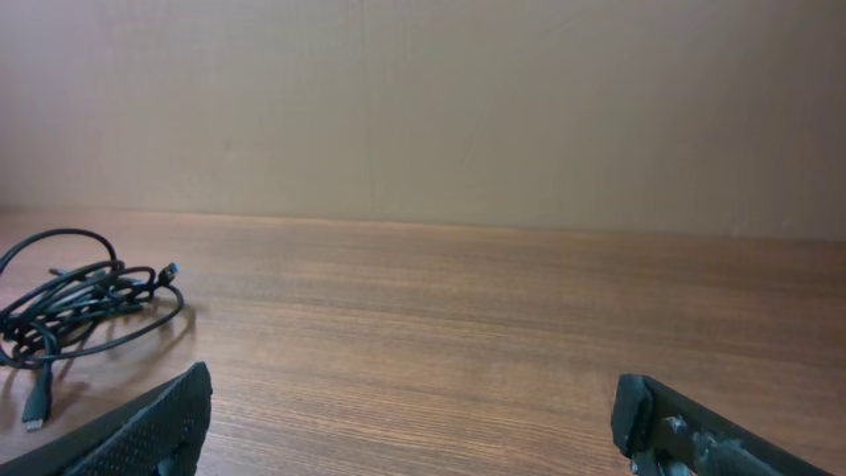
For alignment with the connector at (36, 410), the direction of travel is left.
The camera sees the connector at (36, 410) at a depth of 328 millimetres.
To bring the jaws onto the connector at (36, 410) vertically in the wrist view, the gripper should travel 187 millimetres down.
